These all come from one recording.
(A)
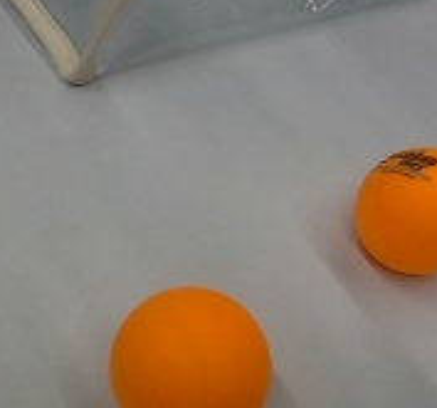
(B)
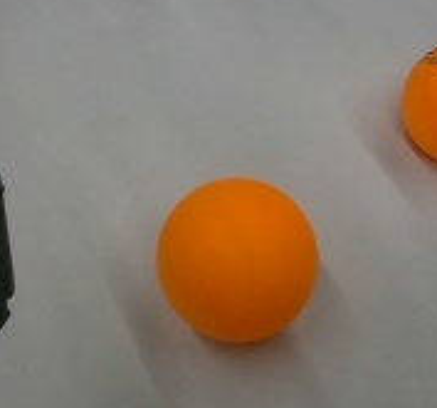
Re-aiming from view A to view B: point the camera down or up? Down.
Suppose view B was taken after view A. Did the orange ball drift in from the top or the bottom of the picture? The bottom.
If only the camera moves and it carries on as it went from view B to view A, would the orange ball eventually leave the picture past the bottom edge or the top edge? The bottom edge.
